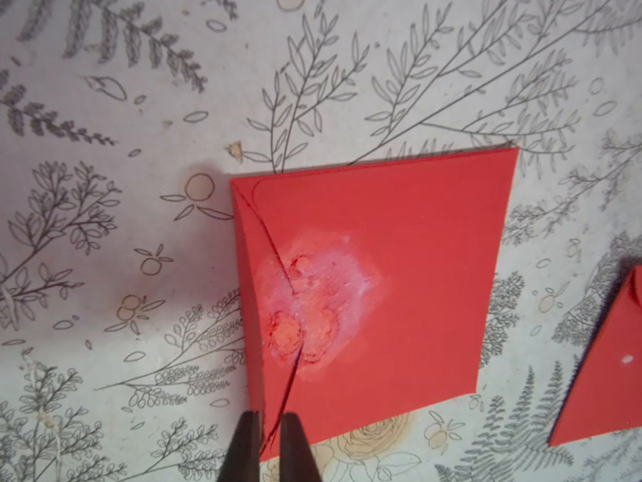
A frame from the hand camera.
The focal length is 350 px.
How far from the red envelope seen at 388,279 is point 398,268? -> about 5 mm
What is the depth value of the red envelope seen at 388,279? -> about 137 mm
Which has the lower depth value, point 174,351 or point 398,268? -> point 174,351
